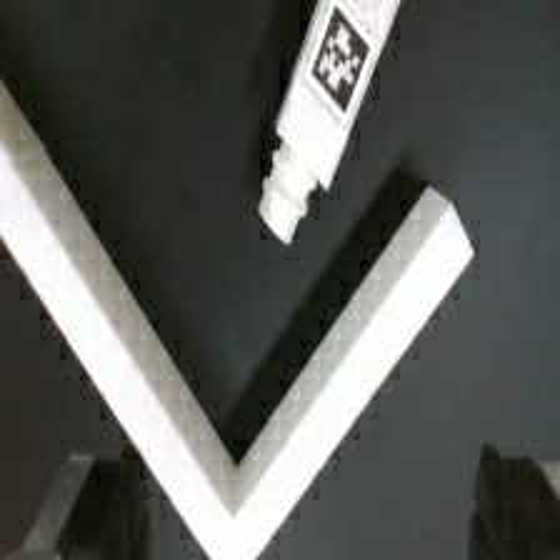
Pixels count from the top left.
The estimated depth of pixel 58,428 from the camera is 9.5 in.
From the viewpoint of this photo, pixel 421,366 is 9.6 in away.
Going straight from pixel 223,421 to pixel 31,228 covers 4.6 in.
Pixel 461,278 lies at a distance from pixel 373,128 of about 2.9 in.
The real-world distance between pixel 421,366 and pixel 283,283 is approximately 3.6 in.
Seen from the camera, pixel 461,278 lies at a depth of 9.3 in.
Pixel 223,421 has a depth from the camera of 9.6 in.
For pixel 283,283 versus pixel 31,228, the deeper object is pixel 283,283.
